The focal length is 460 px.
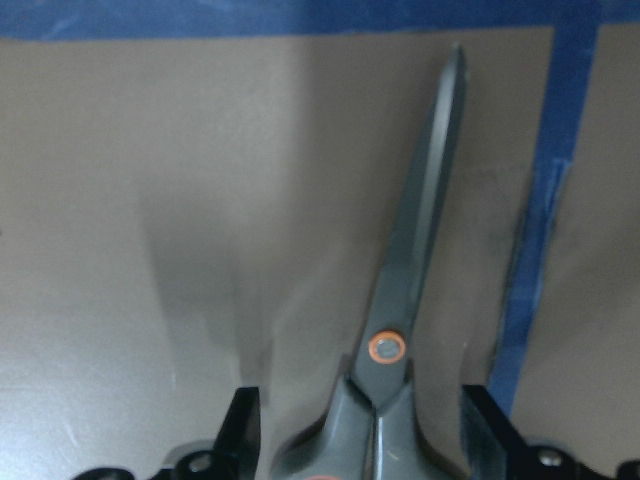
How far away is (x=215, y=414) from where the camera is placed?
160mm

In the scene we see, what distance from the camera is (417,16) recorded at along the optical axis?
10.4 centimetres

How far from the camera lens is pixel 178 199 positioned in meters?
0.124

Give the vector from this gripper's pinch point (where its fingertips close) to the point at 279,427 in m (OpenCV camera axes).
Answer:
(-0.028, 0.008, 0.002)

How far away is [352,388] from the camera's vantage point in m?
0.147

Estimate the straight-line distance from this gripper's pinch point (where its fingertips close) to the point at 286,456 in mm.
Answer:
32

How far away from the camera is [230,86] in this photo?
0.111 m

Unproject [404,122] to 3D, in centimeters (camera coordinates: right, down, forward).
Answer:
(2.0, -2.9, 11.5)

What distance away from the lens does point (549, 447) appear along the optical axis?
0.112 meters

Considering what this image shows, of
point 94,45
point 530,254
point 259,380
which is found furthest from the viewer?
point 259,380

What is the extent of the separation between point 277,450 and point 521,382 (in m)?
0.088

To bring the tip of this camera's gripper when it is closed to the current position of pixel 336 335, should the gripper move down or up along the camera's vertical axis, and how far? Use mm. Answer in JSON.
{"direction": "up", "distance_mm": 28}

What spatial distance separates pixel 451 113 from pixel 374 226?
0.035 meters

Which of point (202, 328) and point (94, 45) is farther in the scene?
point (202, 328)

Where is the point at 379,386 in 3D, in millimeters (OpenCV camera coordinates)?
(17, 46, 145)

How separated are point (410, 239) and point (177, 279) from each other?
6.8 centimetres

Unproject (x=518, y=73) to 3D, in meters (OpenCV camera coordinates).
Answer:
(0.046, -0.039, 0.110)

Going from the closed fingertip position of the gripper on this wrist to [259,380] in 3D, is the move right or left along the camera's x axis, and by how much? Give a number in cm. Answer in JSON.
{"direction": "left", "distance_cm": 3.3}

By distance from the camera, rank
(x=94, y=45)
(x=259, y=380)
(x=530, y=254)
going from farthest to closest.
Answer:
(x=259, y=380) > (x=530, y=254) > (x=94, y=45)

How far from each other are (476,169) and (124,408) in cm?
13.8

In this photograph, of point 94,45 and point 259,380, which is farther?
point 259,380

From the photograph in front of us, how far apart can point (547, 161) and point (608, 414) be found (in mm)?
99

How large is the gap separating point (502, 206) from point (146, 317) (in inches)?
4.29

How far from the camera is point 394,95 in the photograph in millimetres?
112

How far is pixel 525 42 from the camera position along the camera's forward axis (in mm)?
107

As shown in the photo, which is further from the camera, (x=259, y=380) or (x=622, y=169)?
(x=259, y=380)

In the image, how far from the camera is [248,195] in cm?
12.4
